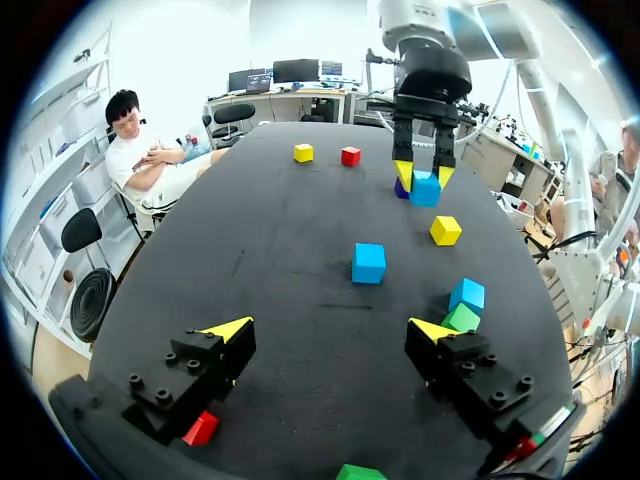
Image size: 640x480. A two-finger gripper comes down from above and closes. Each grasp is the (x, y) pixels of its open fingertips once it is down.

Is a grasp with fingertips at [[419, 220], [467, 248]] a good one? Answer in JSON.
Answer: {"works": true}

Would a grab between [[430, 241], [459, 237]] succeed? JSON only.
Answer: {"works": true}

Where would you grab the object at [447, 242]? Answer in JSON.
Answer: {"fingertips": [[423, 233], [462, 238]]}

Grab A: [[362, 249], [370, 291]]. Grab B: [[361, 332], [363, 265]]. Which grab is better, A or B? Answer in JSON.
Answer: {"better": "A", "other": "finger_hits_object"}

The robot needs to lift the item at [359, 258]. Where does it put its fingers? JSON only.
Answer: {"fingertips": [[342, 267], [389, 269]]}

